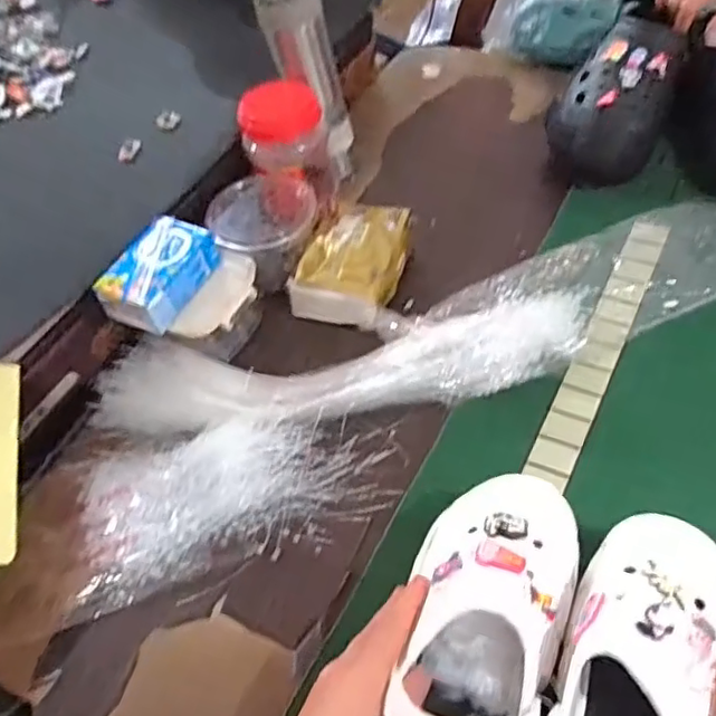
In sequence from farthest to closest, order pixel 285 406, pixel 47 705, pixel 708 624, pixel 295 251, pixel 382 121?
1. pixel 382 121
2. pixel 295 251
3. pixel 285 406
4. pixel 47 705
5. pixel 708 624

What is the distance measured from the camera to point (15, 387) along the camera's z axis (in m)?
0.588

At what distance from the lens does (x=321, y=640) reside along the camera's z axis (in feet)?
1.631

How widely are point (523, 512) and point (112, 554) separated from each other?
13.41 inches

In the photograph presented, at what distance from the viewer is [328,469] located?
1.940ft

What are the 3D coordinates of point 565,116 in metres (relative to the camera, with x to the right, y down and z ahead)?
(0.239, -0.268, 0.781)

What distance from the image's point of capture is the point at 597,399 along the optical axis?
0.604m

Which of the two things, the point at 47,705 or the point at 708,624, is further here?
the point at 47,705

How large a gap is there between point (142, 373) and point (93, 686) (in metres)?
0.288

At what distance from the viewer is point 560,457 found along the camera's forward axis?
1.877 feet

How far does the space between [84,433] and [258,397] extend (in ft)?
0.592

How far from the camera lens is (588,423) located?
58.9 cm

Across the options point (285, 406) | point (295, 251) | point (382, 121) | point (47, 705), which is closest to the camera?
point (47, 705)

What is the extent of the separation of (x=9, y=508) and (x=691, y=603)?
1.693 ft

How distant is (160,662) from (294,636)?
0.347 ft

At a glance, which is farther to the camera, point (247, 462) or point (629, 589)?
point (247, 462)

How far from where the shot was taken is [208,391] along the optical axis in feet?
2.094

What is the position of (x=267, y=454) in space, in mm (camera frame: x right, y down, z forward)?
(-79, 89, 597)

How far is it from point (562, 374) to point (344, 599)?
285mm

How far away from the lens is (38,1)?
3.371 ft

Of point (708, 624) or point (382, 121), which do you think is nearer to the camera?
point (708, 624)

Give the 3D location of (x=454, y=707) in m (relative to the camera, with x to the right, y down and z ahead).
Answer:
(0.061, 0.220, 0.396)

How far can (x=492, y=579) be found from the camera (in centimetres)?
39.7
